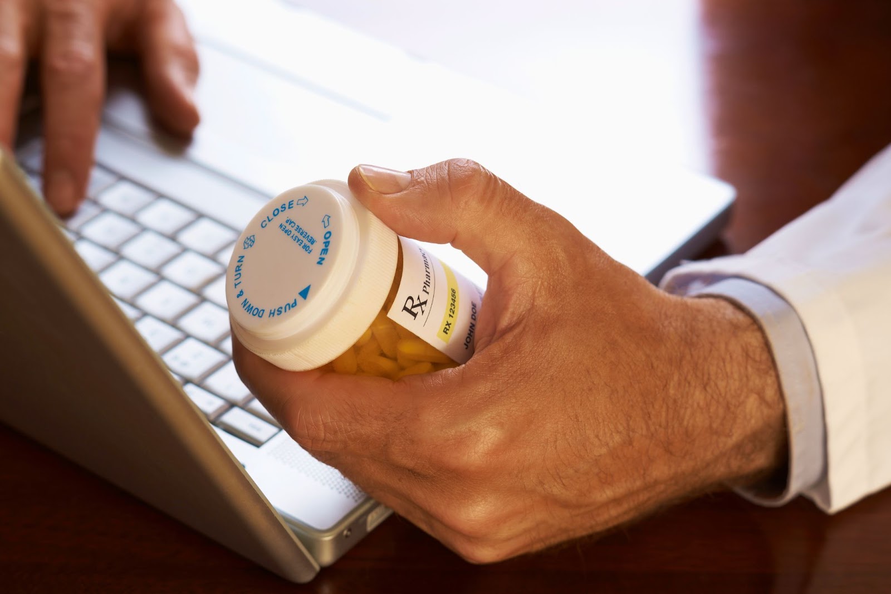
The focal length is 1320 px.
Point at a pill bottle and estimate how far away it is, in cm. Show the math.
Location: (345, 290)
Edge pixels: (234, 251), (473, 336)
Apparent span = √((473 - 234)² + (336 - 251)²) = 254 px
Real span ≈ 5.8 cm
Depth = focal length · real span / apparent span = 1320 · 5.8 / 254 = 30.1 cm
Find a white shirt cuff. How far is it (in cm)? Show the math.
Location: (789, 381)
Edge pixels: (743, 278), (813, 485)
Apparent span = √((813 - 743)² + (485 - 278)²) = 219 px
Real span ≈ 5.9 cm
Depth = focal length · real span / apparent span = 1320 · 5.9 / 219 = 35.6 cm
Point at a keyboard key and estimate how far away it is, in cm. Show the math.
Location: (167, 301)
Edge pixels: (136, 301), (200, 300)
Apparent span = √((200 - 136)² + (301 - 300)²) = 64 px
Real span ≈ 2.0 cm
Depth = focal length · real span / apparent span = 1320 · 2.0 / 64 = 41.2 cm
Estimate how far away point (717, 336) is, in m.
0.353
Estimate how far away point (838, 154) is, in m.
0.470
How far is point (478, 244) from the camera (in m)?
0.320
